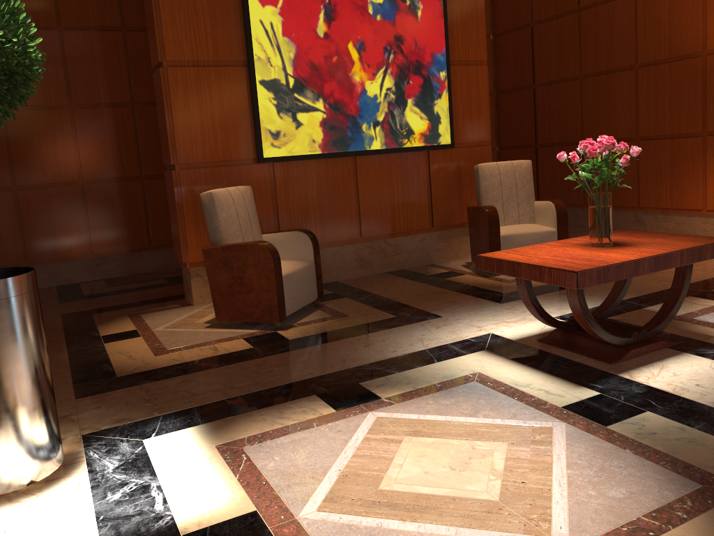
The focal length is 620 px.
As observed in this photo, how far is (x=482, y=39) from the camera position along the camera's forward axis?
20.2 ft

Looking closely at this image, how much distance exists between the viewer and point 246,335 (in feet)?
13.5

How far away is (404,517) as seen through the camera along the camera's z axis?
75.8 inches

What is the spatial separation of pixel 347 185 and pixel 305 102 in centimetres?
84

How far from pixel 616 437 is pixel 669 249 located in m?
1.22

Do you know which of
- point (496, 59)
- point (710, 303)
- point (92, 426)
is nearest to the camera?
point (92, 426)

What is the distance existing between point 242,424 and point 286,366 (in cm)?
74

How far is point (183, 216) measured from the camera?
500cm

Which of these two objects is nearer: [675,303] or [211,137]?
[675,303]

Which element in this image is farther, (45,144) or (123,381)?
(45,144)

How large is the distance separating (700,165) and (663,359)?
13.5ft

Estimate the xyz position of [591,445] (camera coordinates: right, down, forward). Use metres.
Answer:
(0.87, 0.75, 2.28)

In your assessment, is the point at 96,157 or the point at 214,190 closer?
the point at 214,190

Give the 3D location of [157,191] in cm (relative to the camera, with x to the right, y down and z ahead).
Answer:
(-225, -58, 698)

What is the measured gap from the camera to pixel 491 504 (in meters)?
1.96

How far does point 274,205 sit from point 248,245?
1196mm

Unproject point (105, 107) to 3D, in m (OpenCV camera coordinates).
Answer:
(-2.72, -1.46, 6.67)

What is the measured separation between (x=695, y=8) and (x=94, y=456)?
6659 mm

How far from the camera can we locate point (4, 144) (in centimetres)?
625

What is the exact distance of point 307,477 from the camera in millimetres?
2213

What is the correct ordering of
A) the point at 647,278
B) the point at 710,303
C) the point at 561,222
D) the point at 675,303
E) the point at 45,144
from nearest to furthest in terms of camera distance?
the point at 675,303, the point at 710,303, the point at 647,278, the point at 561,222, the point at 45,144

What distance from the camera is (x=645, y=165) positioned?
698 cm

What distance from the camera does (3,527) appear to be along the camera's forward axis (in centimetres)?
204
